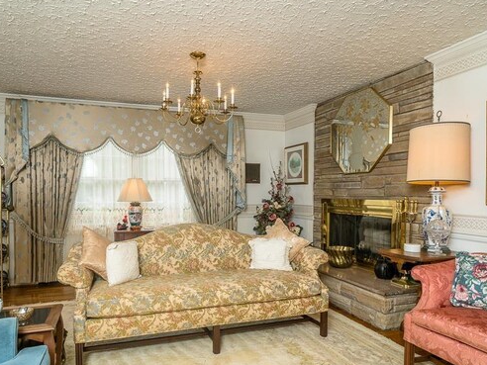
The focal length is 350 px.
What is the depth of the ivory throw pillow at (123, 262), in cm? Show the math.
Edges: (122, 241), (122, 283)
Physical span ~ 35.0 cm
Apparent span = 283 - 241 = 42 px
Depth = focal length * physical span / apparent span = 350 * 35.0 / 42 = 291.7 cm
